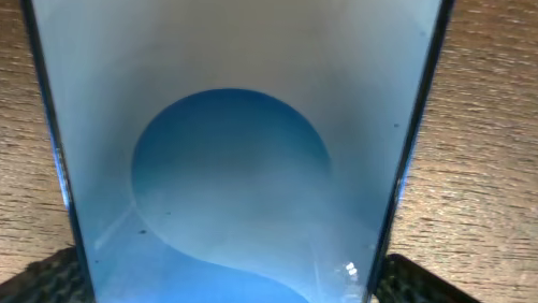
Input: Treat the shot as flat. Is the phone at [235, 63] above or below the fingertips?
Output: above
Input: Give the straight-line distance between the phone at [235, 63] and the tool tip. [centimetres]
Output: 5.6 cm
